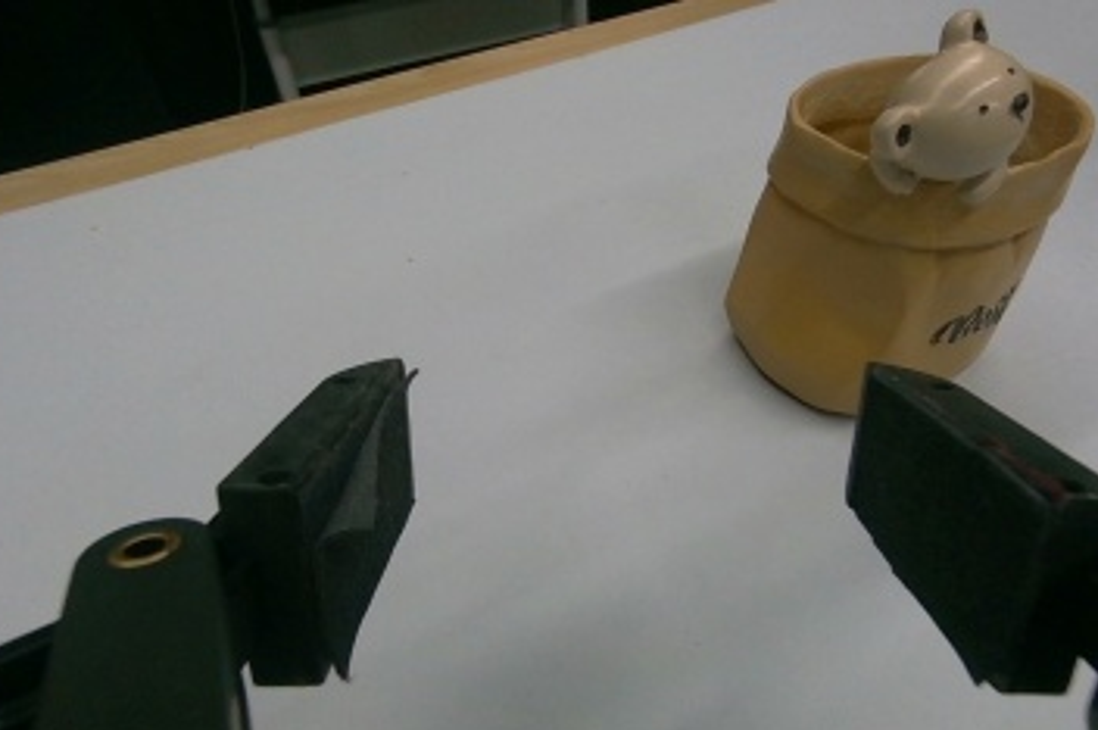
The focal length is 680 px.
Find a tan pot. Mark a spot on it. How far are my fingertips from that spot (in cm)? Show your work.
Where the fingertips would meet: pixel (623, 419), depth: about 11.4 cm
Tan pot: pixel (878, 272), depth: about 16.9 cm
Forward = object depth - fingertip depth = 16.9 - 11.4 = 5.5 cm
Right of the fingertips: about 6.9 cm
Down from the fingertips: about -3.3 cm
Total distance = sqrt(forward^2 + right^2 + down^2) = sqrt(5.5^2 + 6.9^2 + (-3.3)^2) = 9.4 cm
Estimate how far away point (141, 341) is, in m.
0.241
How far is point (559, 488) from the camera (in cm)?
19.1
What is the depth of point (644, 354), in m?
0.227
